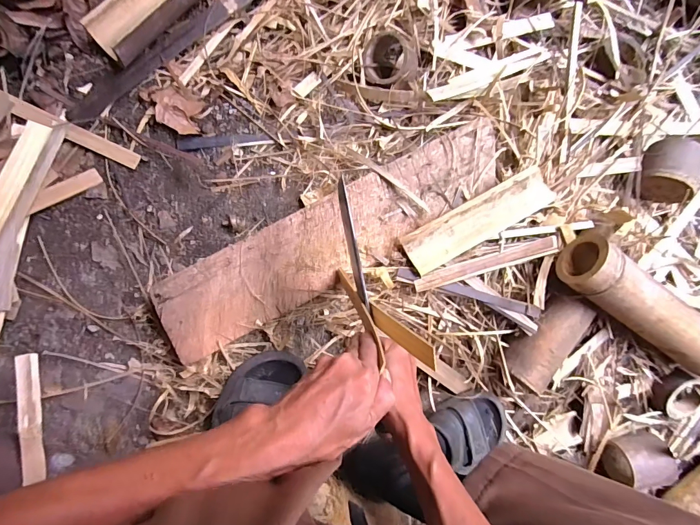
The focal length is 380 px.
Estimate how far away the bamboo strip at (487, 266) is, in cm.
57.2
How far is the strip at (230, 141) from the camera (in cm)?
56.5
